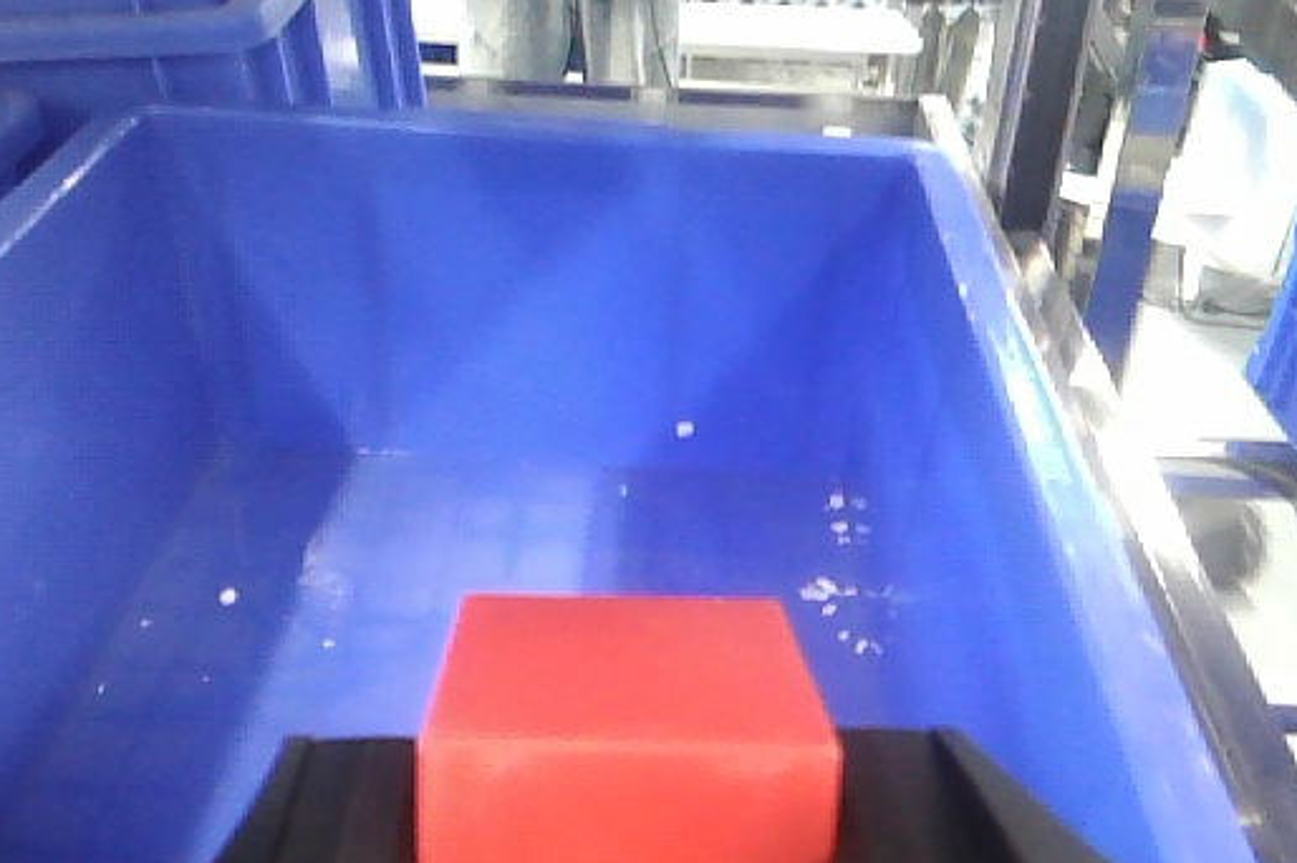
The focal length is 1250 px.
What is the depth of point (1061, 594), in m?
0.299
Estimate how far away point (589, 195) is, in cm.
53.1
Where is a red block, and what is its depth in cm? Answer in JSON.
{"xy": [632, 760], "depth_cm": 10.1}
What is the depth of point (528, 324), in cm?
56.7
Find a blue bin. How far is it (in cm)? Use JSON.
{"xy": [268, 384], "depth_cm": 59.4}
